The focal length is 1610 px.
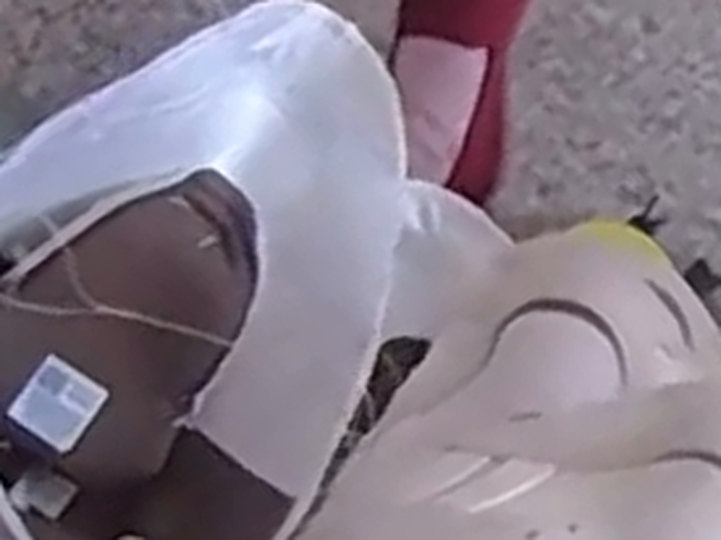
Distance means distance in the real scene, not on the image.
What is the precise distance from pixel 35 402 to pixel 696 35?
713mm

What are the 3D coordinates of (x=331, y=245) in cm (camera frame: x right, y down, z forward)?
(-1.0, -0.8, 55.9)

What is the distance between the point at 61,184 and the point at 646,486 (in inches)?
8.68

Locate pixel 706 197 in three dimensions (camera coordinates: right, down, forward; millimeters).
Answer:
(233, -48, 1091)

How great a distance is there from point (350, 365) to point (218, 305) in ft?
0.165

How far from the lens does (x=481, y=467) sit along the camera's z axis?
55.5 cm

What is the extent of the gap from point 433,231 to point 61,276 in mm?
159

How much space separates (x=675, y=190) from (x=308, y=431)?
59.2 centimetres

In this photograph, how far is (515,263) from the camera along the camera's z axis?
639mm

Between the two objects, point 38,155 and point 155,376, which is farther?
point 155,376

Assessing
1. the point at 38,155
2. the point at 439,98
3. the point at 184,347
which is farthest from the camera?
the point at 439,98

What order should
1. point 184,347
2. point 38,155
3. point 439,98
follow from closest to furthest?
1. point 38,155
2. point 184,347
3. point 439,98

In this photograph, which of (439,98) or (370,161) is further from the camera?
(439,98)

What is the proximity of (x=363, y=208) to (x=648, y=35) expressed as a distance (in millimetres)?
636

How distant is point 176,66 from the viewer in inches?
20.62

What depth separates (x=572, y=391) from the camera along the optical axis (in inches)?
22.91

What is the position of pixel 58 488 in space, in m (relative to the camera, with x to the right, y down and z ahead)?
(-0.111, 0.080, 0.587)

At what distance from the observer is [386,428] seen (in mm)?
617

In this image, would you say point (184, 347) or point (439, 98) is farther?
point (439, 98)

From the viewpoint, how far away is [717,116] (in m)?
1.117

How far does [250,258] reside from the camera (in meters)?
0.563

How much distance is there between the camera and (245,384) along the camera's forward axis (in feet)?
1.861

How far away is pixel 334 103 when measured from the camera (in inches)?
21.87
